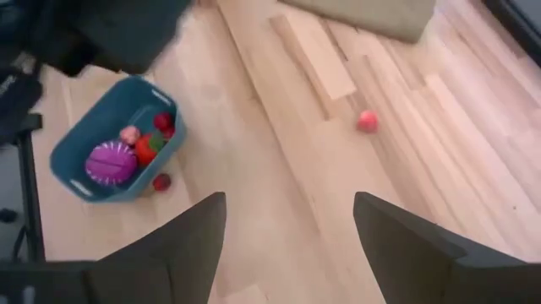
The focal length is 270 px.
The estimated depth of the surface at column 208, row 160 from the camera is 38 cm.
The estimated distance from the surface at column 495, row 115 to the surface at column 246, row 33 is 38 cm.
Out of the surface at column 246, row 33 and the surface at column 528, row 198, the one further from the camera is the surface at column 246, row 33.
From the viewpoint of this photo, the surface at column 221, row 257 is 34 cm away.
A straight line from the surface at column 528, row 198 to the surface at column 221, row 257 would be 39 cm long.
